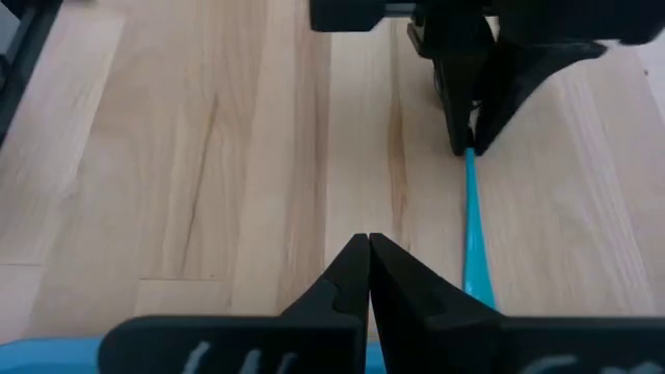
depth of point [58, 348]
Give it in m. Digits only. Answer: 0.140
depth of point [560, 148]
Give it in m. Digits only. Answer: 0.219
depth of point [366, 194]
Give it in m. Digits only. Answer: 0.198
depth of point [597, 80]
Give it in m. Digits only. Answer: 0.243
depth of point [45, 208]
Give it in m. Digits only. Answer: 0.184
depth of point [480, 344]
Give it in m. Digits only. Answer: 0.039
